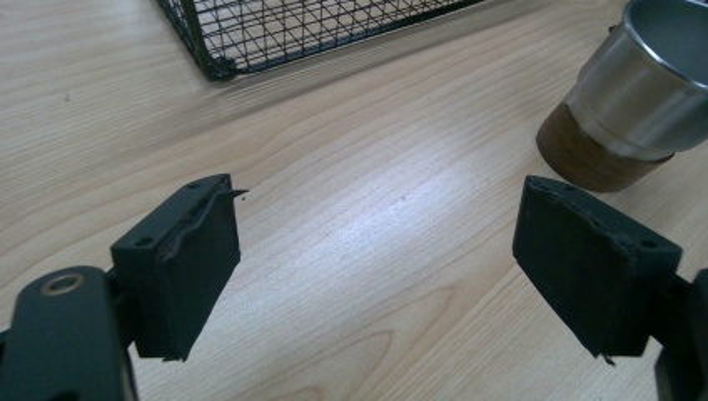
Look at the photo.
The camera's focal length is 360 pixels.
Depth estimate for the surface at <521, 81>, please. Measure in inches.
That's 10.6 in.

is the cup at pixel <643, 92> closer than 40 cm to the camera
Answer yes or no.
Yes.

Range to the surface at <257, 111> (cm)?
22.2 cm.

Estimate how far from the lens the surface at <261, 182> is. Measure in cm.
Roughly 19.8 cm from the viewpoint.

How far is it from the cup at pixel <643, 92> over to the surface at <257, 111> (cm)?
Close to 20.4 cm.

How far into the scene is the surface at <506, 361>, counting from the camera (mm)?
Roughly 167 mm from the viewpoint.

